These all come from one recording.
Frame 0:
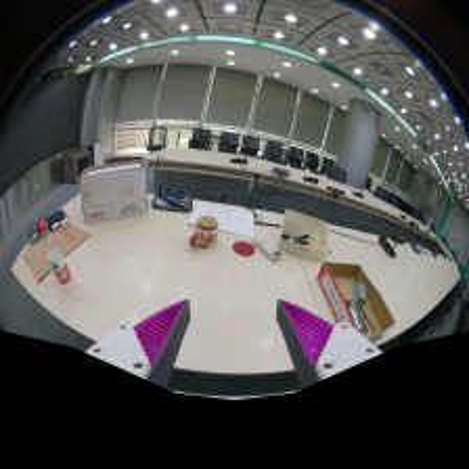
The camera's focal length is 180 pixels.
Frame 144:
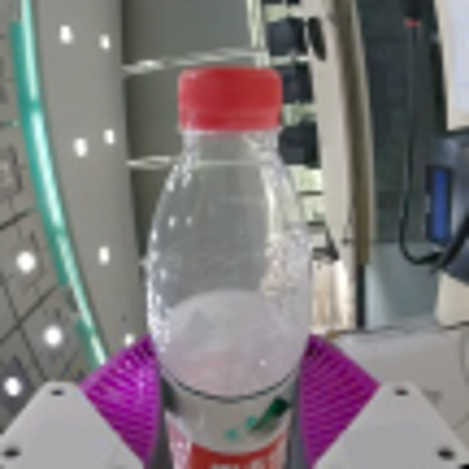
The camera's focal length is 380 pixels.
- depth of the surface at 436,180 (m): 0.5
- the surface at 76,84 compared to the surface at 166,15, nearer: surface at 76,84
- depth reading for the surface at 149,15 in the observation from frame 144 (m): 4.7
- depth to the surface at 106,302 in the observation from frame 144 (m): 4.2
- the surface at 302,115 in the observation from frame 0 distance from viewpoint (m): 4.6
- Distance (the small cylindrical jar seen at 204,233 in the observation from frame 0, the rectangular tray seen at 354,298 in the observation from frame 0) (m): 0.6
